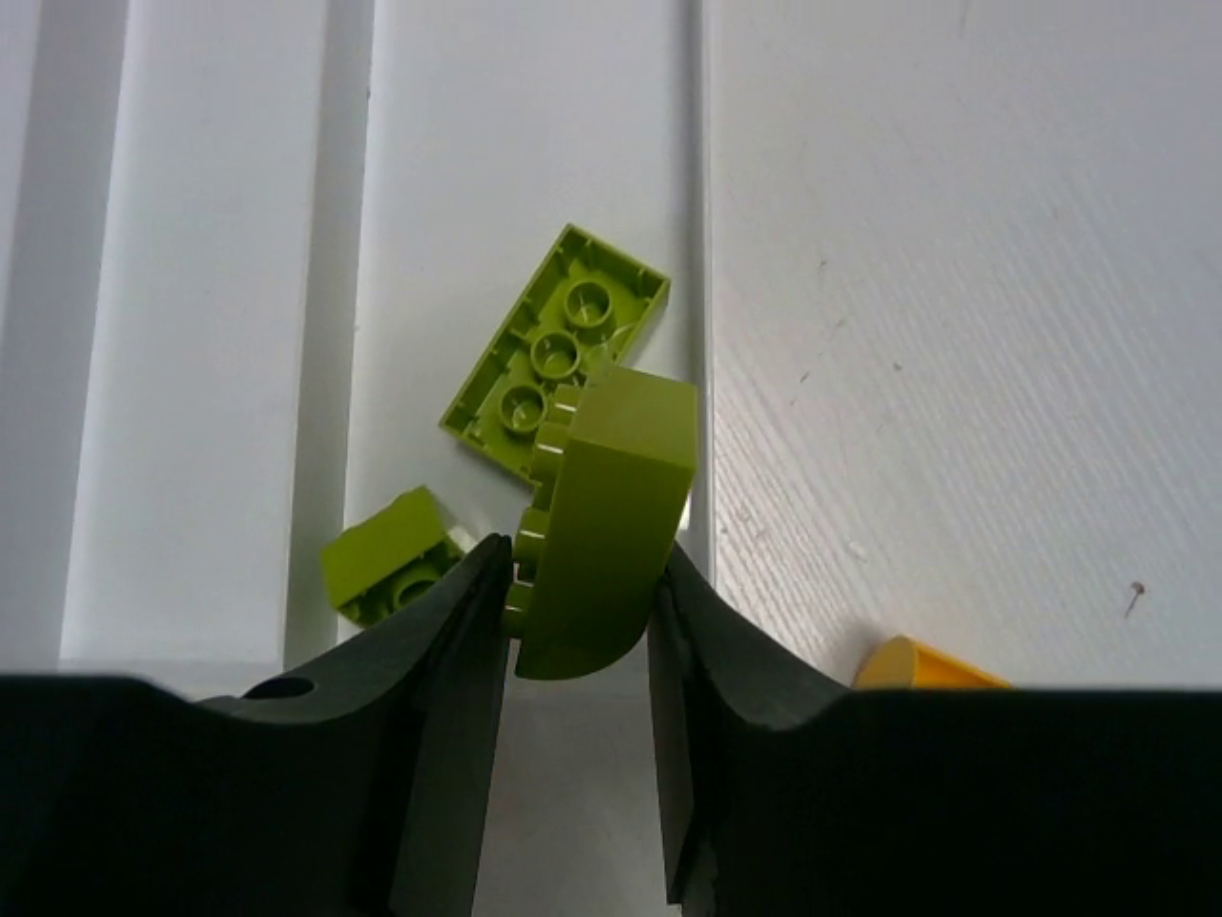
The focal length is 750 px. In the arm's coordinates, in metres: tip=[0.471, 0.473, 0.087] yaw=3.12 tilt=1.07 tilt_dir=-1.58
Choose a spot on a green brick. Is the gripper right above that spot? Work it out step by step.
Green brick: pixel (611, 501)
Spot straight below the gripper: (579, 553)
Offset right in the image ≈ 0.008 m
Offset up in the image ≈ 0.004 m
Image right, in the arm's axes = (cos(yaw), sin(yaw)) = (cos(3.12), sin(3.12)) = (-1.000, 0.022)
Image up, in the arm's axes = (-sin(yaw), cos(yaw)) = (-0.022, -1.000)
Move = offset right × image right + offset up × image up = 0.008 × (-1.000, 0.022) + 0.004 × (-0.022, -1.000) = (-0.008, -0.004) m
Goal = tip + move = (0.471, 0.473) + (-0.008, -0.004) = (0.463, 0.469) m
Distance to move = √((-0.008)² + (-0.004)²) = 0.009 m
Lined up (within 0.02 m)? 0.009 < 0.02, so yes
